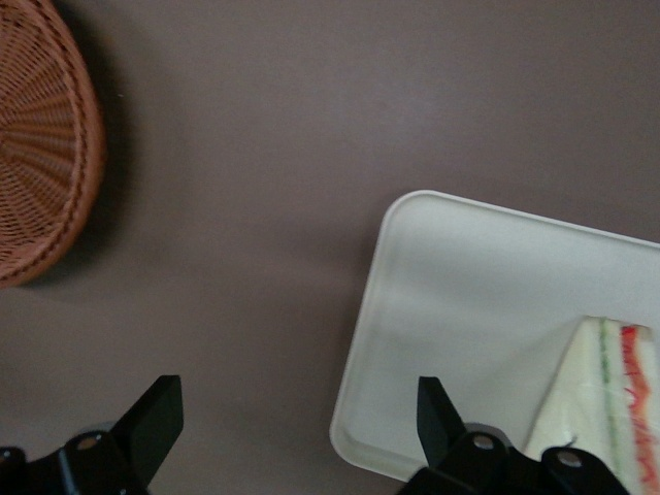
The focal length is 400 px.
Relative to the hand, does the tray at (464, 290) fall on the left or right?
1. right
2. left

1

tcp to the sandwich at (603, 402) along the approach axis, how far
1. 67 mm
2. 135 mm

2

Estimate the sideways and vertical offset of the basket at (42, 155) from the gripper's line of sight.
1. 258 mm right / 107 mm down
2. 258 mm right / 107 mm up
3. 258 mm left / 107 mm down
4. 258 mm left / 107 mm up

4

After a 90 mm push forward along its pointing axis, is the end effector still shy of the tray at (464, 290)?
1. No
2. Yes

2

What left-right and up-down translation of the end effector aligns it with the sandwich at (603, 402), leaving depth alone?
1. 226 mm right / 89 mm down
2. 226 mm right / 89 mm up
3. 226 mm left / 89 mm down
4. 226 mm left / 89 mm up

1

Along the gripper's pointing direction, how far is the fingertip plane from the basket at (42, 155)?
1. 230 mm
2. 324 mm

1

